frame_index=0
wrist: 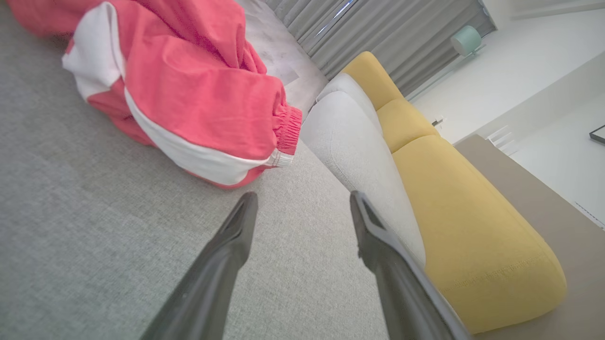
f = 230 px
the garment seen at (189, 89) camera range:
0.15 m
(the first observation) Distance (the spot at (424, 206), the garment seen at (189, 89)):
1.13 m
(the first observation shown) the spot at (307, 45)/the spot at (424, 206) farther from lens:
the spot at (307, 45)
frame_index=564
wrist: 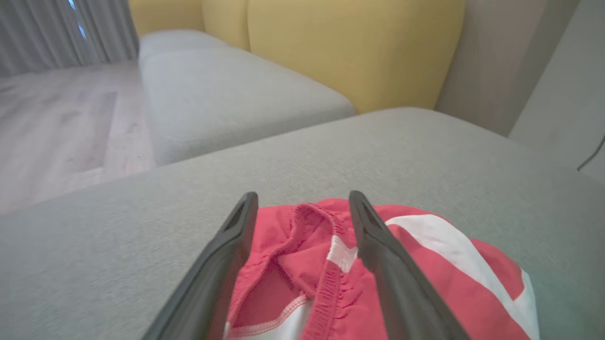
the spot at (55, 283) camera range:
0.19 m
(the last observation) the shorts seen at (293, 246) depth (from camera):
0.20 m
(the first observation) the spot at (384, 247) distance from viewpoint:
0.07 m
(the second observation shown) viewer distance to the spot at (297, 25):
0.93 m
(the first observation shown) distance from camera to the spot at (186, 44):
0.17 m
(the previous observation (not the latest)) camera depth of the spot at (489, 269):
0.69 m
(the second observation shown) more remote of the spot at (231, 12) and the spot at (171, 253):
the spot at (231, 12)
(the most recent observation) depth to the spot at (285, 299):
0.17 m
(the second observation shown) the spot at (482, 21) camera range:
0.66 m
